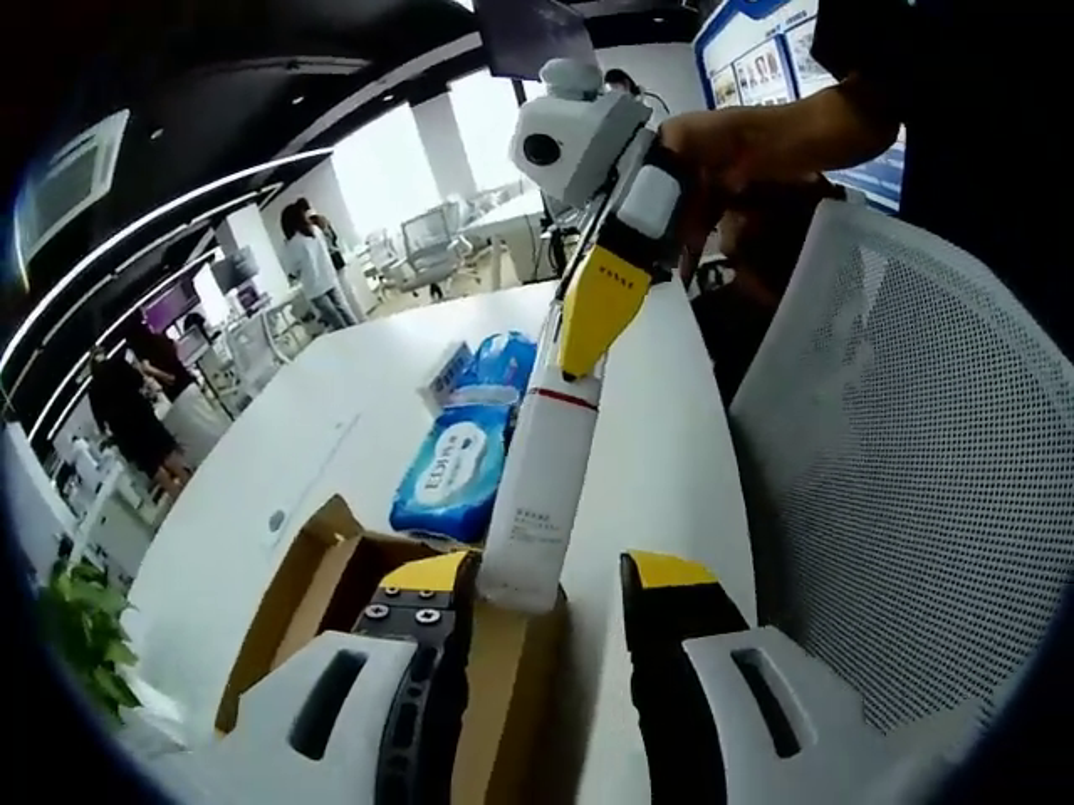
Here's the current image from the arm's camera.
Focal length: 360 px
Q: What distance separates the white bottle from the camera?
a) 6.5 centimeters
b) 22.2 centimeters
c) 12.0 centimeters
d) 3.5 centimeters
A: c) 12.0 centimeters
Q: teleop here, will the white bottle fit between the pads at 4 centimeters open?
a) No
b) Yes
A: b) Yes
